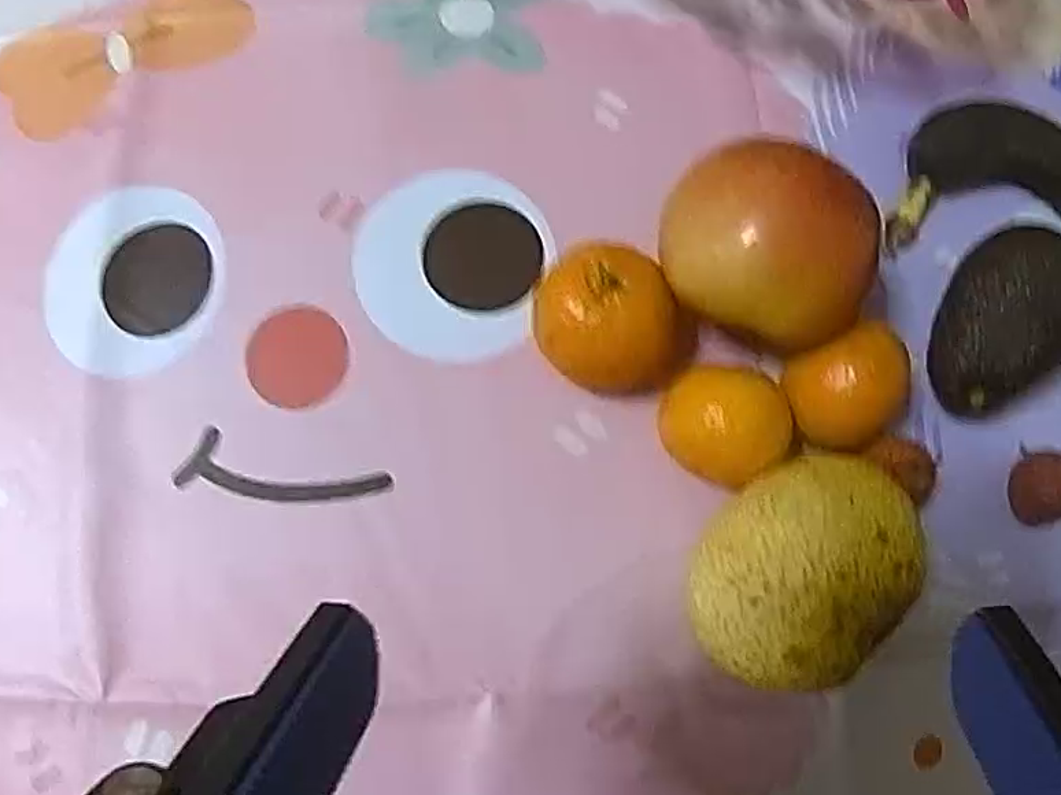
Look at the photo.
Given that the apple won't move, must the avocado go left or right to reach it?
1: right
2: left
2
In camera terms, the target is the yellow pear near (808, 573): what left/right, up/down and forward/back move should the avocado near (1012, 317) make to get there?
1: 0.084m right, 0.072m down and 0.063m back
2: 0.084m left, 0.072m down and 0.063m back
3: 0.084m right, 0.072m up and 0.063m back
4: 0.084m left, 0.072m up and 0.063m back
2
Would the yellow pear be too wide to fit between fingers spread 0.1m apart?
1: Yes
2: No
2
